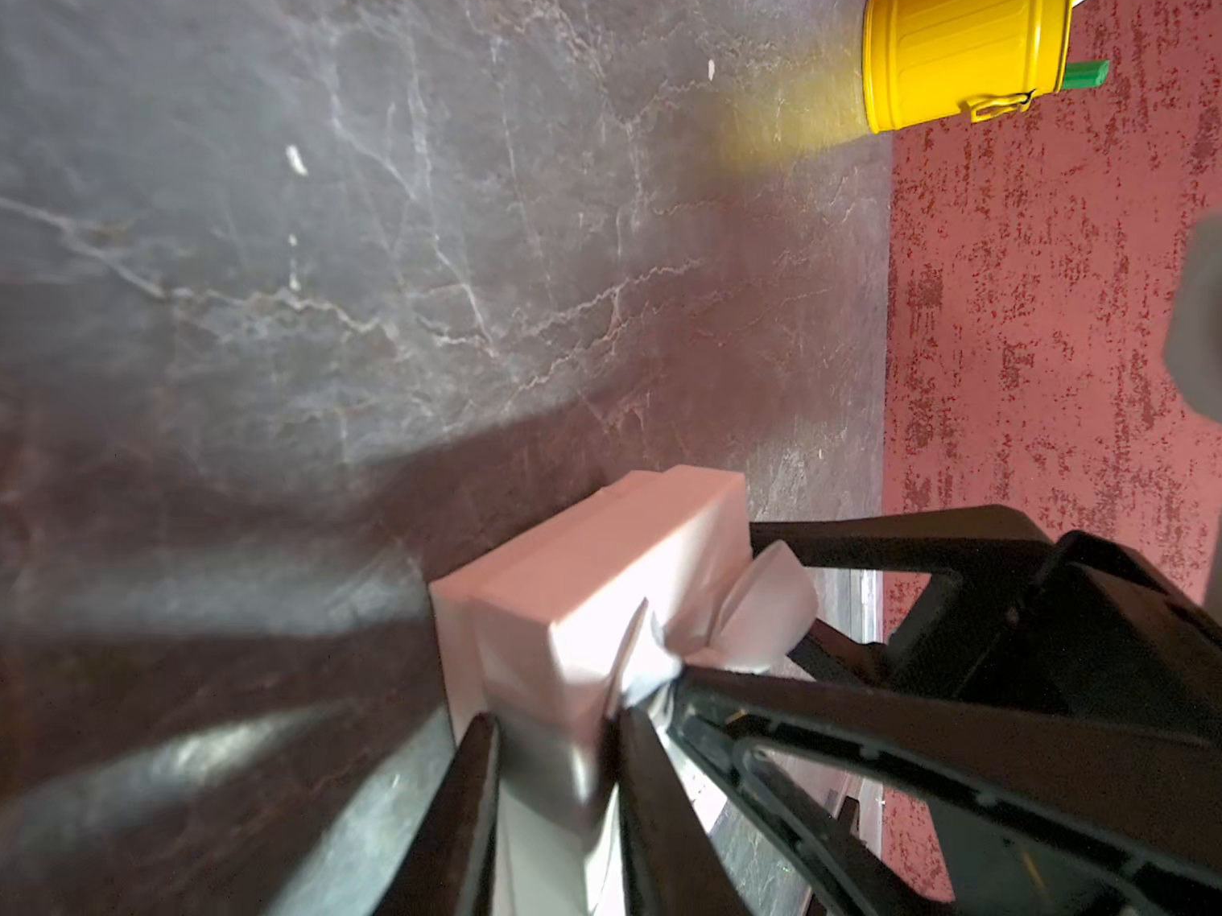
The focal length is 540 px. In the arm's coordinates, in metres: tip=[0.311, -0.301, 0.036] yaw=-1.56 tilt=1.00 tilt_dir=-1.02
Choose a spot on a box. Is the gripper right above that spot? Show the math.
Box: at (596, 567)
Where the gripper would land: (560, 737)
Error right in the picture ≈ 0.006 m
Error up in the picture ≈ 0.028 m
Picture right, in the arm's axes = (cos(yaw), sin(yaw)) = (cos(-1.56), sin(-1.56)) = (0.011, -1.000)
Picture up, in the arm's axes = (-sin(yaw), cos(yaw)) = (1.000, 0.011)
Move = error right * picture right + error up * picture up = 0.006 * (0.011, -1.000) + 0.028 * (1.000, 0.011) = (0.028, -0.006) m
Goal = tip + move = (0.311, -0.301) + (0.028, -0.006) = (0.339, -0.307) m
Distance to move = sqrt(0.028^2 + (-0.006)^2) = 0.029 m
Lined up (within 0.02 m)? 0.029 >= 0.02, so no
